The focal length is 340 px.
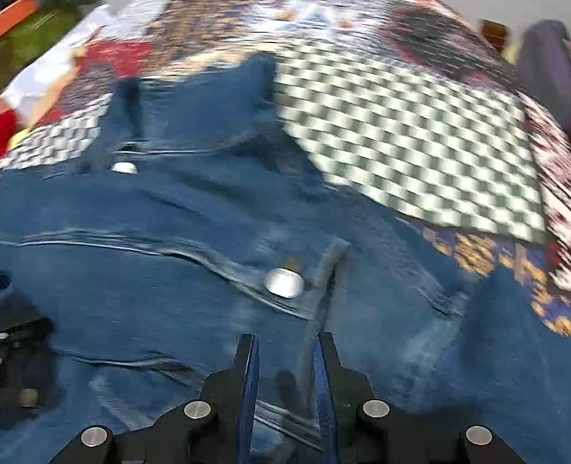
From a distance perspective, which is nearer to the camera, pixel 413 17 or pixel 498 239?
pixel 498 239

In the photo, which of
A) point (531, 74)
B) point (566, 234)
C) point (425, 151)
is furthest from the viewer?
point (531, 74)

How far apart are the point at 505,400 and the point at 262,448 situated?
12.9 cm

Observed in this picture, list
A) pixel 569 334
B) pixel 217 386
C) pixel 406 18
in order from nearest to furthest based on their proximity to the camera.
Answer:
pixel 217 386
pixel 569 334
pixel 406 18

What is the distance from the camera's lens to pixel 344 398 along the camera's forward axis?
8.1 cm

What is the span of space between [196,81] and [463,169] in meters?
0.24

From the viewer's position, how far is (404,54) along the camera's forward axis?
344mm

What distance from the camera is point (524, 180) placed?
24.3 cm

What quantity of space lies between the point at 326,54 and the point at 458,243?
238 mm

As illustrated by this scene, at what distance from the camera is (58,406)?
18.4 centimetres

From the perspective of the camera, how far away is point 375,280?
0.21m

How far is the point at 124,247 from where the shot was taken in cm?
23.5

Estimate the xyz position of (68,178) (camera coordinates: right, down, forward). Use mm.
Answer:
(-225, -58, 304)

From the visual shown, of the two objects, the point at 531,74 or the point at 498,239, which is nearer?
the point at 498,239

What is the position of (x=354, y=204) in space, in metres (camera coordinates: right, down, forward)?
(0.046, -0.019, 0.229)

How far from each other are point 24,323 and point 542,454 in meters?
0.33

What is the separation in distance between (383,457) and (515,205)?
0.25 metres

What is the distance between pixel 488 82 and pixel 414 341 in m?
0.32

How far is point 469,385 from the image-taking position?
5.31 inches

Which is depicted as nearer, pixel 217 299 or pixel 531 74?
pixel 217 299

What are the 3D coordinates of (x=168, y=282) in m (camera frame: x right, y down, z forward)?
(-0.078, 0.033, 0.219)

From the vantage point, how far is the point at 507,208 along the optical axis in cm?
23.1

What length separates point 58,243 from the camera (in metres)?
0.26
